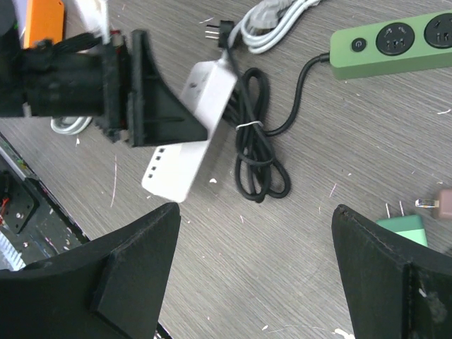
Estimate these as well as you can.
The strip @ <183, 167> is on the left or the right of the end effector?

left

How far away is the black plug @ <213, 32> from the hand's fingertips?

14.4 inches

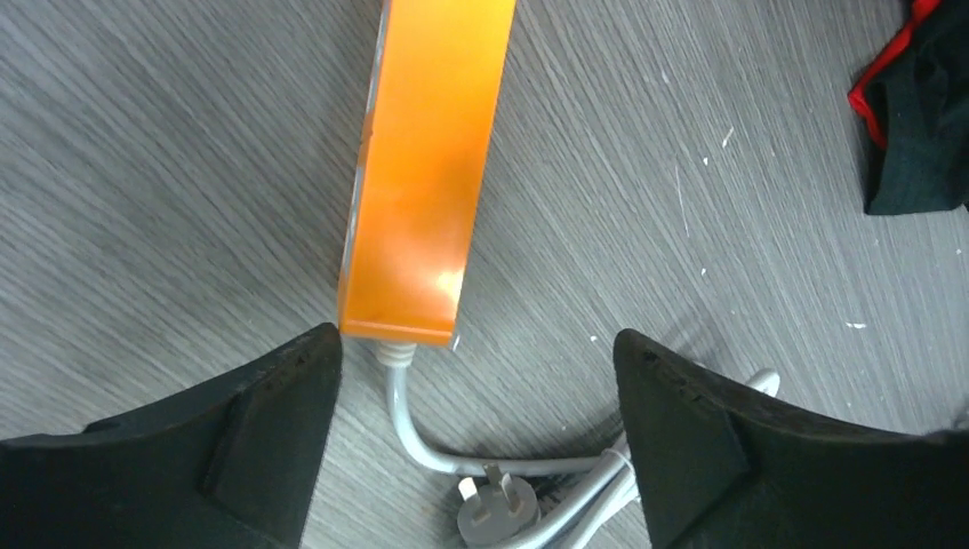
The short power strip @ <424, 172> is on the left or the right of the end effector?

left

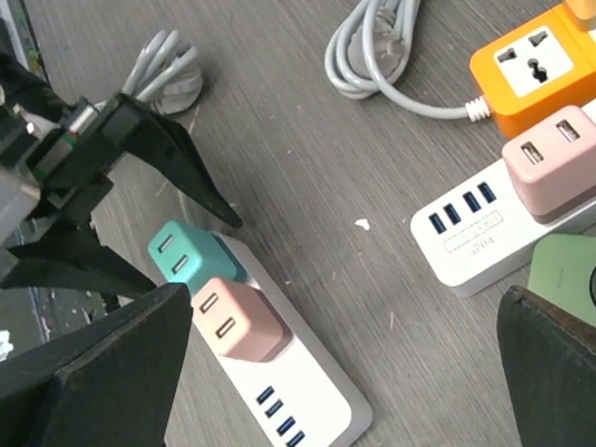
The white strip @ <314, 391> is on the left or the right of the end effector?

left

